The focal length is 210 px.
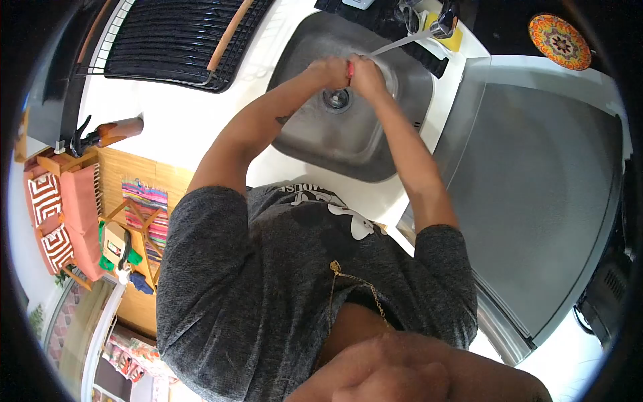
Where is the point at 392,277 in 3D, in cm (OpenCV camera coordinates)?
(8.1, 8.6, 21.4)

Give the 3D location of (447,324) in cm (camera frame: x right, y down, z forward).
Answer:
(14.4, 14.0, 17.0)

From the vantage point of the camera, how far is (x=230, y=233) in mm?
179

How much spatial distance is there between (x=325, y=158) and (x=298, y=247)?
0.455 meters

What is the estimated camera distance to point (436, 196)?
301 mm

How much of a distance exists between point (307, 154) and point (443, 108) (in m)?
0.423

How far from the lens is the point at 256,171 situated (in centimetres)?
43.7

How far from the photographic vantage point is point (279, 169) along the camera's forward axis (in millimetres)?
448

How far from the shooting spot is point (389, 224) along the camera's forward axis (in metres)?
0.554

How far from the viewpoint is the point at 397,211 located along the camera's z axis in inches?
21.88

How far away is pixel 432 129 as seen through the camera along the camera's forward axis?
1.555 feet

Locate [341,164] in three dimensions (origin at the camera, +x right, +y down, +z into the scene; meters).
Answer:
(0.061, -0.109, 0.613)

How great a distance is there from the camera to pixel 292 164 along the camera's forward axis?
17.63 inches

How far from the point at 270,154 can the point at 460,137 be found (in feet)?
1.719

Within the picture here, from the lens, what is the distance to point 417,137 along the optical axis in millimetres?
339
